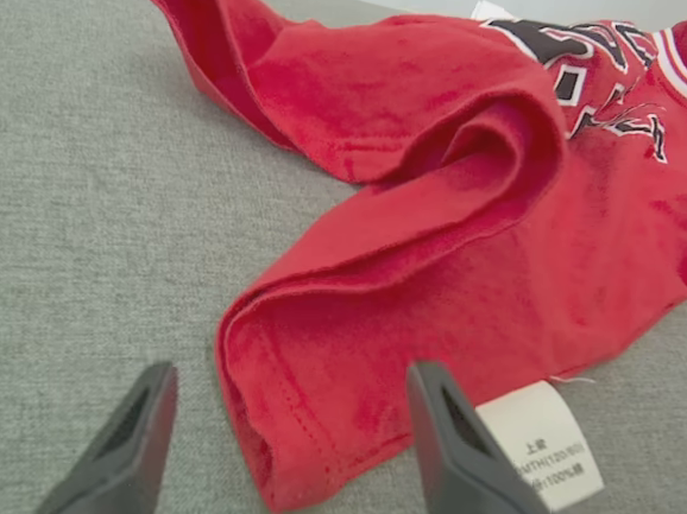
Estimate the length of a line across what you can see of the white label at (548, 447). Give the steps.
Actual size: about 3.3 cm
Edges: (511, 392), (583, 500)
Size in the image = sqrt((583 - 511)^2 + (500 - 392)^2) = 130 px
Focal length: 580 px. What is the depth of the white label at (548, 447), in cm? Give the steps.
Depth = focal length * actual size / size in the image = 580 * 3.3 / 130 = 14.7 cm
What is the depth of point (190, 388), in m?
0.134
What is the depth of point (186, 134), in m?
0.191
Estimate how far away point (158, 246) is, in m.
0.154
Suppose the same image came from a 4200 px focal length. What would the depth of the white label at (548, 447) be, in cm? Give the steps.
Depth = focal length * actual size / size in the image = 4200 * 3.3 / 130 = 106.6 cm
